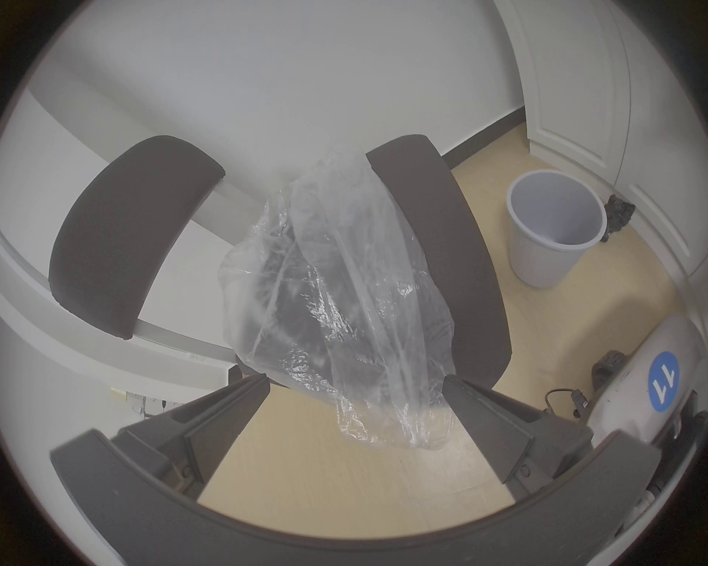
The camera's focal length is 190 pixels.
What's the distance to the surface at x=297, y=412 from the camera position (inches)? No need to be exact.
Approximately 26in.
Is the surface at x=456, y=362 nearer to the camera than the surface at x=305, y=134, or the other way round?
The surface at x=456, y=362, by the look of it.
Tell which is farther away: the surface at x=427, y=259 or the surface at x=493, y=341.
The surface at x=427, y=259 is the more distant one.
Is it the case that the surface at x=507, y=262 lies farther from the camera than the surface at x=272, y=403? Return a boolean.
False
